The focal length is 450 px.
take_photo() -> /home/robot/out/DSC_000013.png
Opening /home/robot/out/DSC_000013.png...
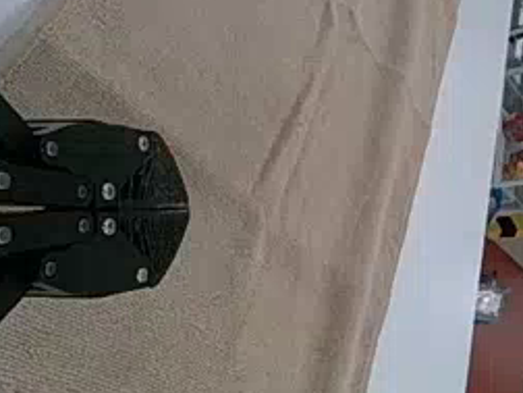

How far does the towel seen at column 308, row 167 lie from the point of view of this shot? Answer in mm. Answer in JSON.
{"value_mm": 351}
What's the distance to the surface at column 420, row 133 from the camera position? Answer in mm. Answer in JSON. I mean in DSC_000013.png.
{"value_mm": 460}
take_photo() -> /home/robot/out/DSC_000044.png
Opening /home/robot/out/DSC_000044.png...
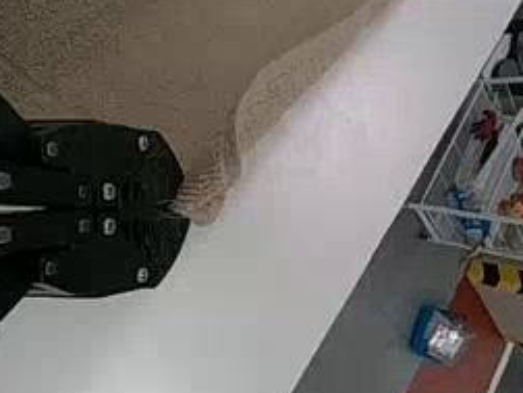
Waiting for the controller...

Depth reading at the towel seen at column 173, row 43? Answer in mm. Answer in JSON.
{"value_mm": 322}
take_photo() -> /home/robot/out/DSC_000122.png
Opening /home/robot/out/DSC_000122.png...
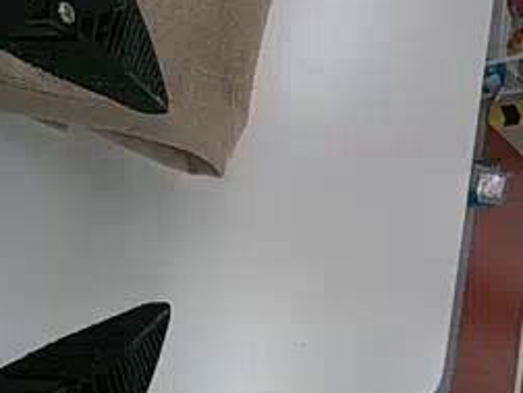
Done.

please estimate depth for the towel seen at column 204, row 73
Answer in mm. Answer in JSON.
{"value_mm": 305}
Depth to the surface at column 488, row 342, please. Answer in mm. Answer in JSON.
{"value_mm": 2316}
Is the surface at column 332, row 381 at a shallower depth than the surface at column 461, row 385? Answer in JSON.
{"value": true}
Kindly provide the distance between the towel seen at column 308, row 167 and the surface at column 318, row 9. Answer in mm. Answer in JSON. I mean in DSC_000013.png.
{"value_mm": 134}
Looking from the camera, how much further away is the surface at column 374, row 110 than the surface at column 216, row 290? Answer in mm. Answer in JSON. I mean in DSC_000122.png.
{"value_mm": 111}
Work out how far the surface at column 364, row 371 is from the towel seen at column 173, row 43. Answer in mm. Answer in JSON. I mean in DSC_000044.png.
{"value_mm": 1711}
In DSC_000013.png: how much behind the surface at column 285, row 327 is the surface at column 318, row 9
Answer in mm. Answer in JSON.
{"value_mm": 50}
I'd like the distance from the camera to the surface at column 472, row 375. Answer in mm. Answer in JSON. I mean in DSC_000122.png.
{"value_mm": 2193}
